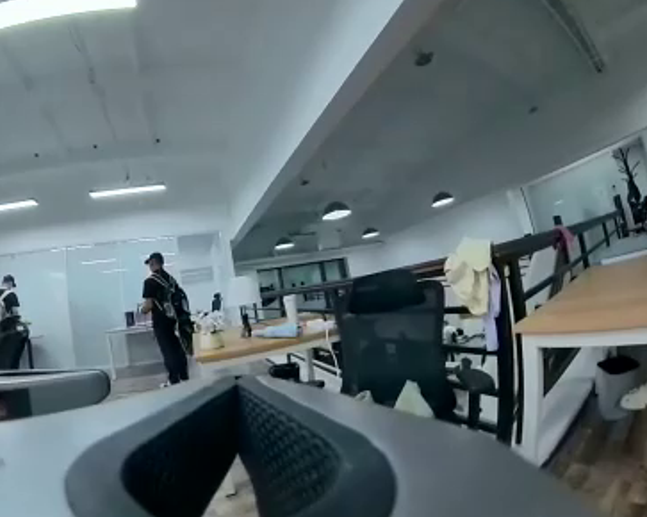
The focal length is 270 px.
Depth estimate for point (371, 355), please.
121.6cm.
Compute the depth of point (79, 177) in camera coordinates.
It's 347.0cm away.
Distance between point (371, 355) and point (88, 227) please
Just about 534.4cm.
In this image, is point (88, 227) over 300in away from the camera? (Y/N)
N
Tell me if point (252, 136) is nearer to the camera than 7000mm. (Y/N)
Y
